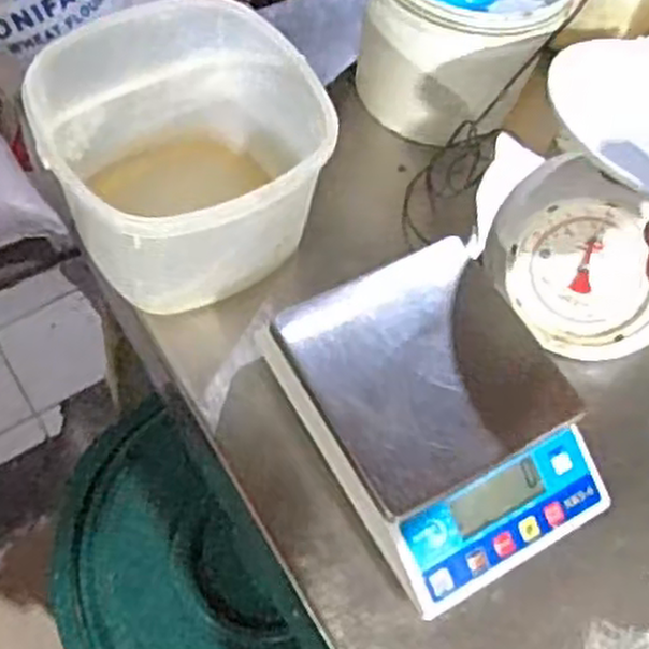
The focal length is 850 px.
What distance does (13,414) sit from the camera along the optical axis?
1442 mm

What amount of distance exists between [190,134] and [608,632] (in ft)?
1.80

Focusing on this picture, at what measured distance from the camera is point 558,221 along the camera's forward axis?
2.359ft

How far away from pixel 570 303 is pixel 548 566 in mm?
216

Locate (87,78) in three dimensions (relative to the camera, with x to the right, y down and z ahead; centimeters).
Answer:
(-19.6, -20.3, 68.8)

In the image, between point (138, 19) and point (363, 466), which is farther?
point (138, 19)

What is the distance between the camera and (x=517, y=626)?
2.133 ft

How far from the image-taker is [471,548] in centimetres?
62.4

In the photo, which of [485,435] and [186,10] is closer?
[485,435]

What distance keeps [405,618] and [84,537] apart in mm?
411

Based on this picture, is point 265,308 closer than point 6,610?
Yes

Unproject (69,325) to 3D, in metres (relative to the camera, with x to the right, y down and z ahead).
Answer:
(-0.472, 0.001, 1.565)

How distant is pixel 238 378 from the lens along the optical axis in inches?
28.02

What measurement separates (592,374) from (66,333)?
1060mm

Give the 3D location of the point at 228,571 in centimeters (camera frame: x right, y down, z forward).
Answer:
(-10.3, 26.2, 92.6)

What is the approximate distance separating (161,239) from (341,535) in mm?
264

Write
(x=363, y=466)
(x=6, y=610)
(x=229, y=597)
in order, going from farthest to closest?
(x=6, y=610) → (x=229, y=597) → (x=363, y=466)

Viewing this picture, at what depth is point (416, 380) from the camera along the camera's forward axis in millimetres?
626

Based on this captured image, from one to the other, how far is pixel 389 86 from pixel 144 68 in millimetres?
242

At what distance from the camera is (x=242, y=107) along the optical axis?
767mm

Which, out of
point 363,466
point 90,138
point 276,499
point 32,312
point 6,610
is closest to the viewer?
point 363,466

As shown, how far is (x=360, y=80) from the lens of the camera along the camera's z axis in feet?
2.85

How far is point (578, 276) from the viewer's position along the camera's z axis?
2.394 feet
